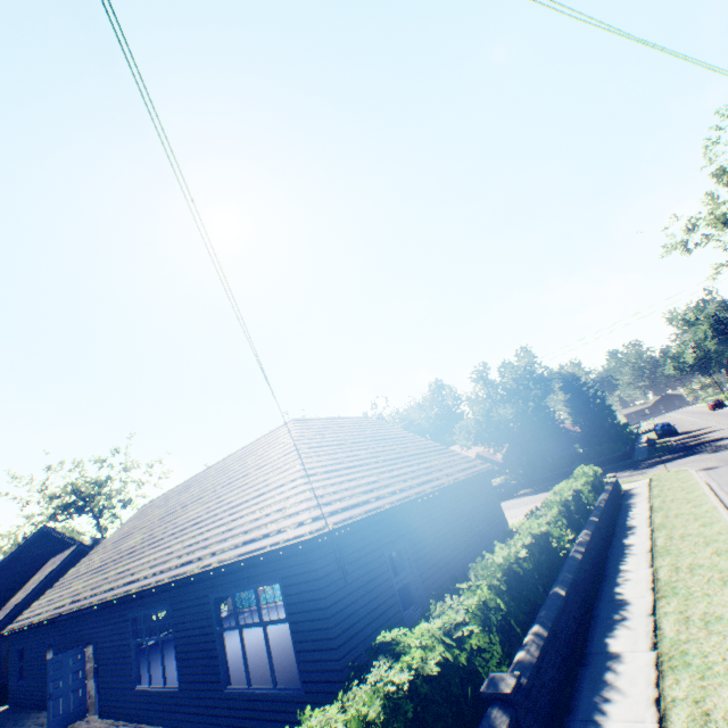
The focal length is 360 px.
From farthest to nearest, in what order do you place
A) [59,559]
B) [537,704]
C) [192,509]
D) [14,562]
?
[14,562], [59,559], [192,509], [537,704]

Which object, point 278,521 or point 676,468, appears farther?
point 676,468

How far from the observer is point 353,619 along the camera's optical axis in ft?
23.5

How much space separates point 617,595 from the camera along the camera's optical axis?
835cm

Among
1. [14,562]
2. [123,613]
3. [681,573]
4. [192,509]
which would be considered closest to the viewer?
[681,573]

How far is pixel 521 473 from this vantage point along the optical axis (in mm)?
38656

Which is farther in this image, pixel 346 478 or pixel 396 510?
pixel 346 478

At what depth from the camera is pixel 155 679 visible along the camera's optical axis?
14.5m

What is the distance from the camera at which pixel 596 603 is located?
830 centimetres

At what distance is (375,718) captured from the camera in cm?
402

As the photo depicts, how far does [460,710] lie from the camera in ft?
17.2

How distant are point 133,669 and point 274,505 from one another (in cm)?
773

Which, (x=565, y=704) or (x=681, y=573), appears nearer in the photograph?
(x=565, y=704)

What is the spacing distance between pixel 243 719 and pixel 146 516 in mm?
14461

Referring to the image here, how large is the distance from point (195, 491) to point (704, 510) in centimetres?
1950

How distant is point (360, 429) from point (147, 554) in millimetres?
9286

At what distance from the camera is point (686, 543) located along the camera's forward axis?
392 inches

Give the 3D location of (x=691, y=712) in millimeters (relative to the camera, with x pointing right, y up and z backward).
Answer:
(4152, -4426, -4621)

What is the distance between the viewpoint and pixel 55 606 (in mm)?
16484

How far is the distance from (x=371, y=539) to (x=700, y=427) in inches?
1973

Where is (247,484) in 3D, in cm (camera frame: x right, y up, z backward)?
(-392, -403, -1223)

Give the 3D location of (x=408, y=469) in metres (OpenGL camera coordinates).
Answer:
(1.53, -3.59, -12.41)

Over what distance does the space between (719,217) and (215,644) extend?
47951 millimetres
